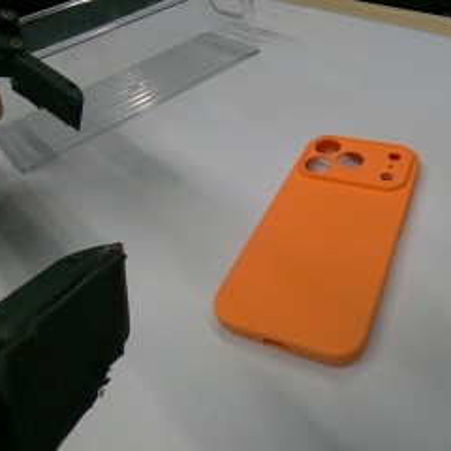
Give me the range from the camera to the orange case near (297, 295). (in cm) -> 19.3 centimetres, roughly.
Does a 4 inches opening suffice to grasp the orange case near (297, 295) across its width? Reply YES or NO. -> YES
